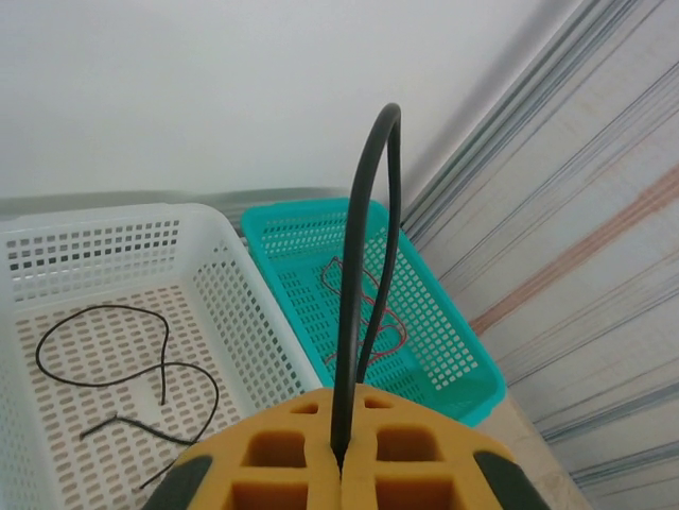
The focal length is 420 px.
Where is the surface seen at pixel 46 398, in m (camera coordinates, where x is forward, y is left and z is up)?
(0.385, 0.273, -0.138)

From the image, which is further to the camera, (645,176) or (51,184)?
(645,176)

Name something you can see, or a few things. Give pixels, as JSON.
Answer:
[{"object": "black cable", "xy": [352, 266]}]

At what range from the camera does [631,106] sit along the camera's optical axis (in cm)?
57.6

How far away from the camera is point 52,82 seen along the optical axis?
36.4cm

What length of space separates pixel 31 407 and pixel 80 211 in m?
0.188

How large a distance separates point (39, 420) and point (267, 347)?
8.52 inches

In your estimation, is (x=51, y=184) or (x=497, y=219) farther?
(x=497, y=219)

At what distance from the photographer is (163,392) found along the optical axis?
431mm

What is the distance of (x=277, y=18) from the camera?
418mm

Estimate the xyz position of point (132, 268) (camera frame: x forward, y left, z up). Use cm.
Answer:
(48.1, 23.7, -1.9)

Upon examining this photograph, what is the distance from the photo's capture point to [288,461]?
73 mm

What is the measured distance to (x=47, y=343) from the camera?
41.4 cm

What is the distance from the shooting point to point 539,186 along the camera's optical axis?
68.3cm

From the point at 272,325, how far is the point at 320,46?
320 mm

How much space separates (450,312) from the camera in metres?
0.596

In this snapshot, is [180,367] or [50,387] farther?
[180,367]

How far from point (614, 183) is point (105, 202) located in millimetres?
705
